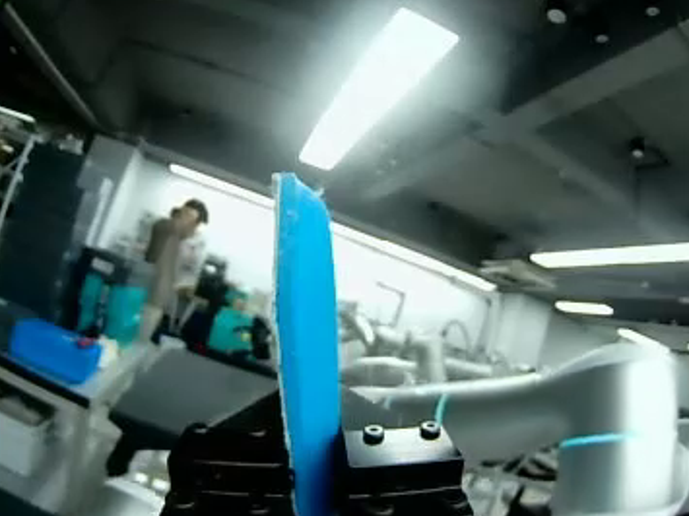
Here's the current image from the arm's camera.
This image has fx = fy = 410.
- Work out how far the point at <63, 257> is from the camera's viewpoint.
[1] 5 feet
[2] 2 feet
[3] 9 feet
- [1] 5 feet
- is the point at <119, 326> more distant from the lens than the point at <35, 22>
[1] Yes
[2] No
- [2] No
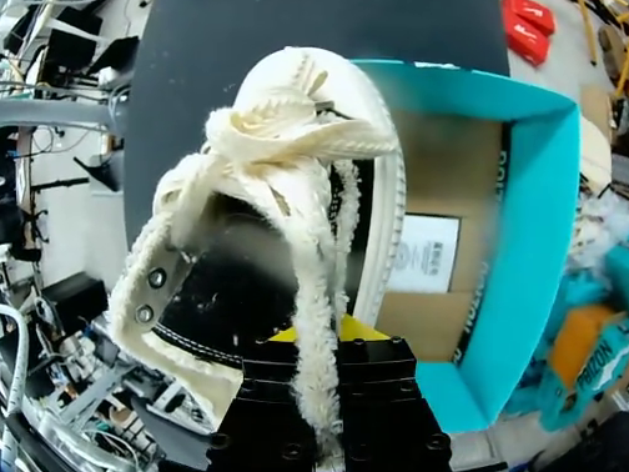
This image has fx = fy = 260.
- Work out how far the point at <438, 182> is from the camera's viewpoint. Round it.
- 1 foot
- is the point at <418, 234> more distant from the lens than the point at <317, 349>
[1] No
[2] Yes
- [2] Yes
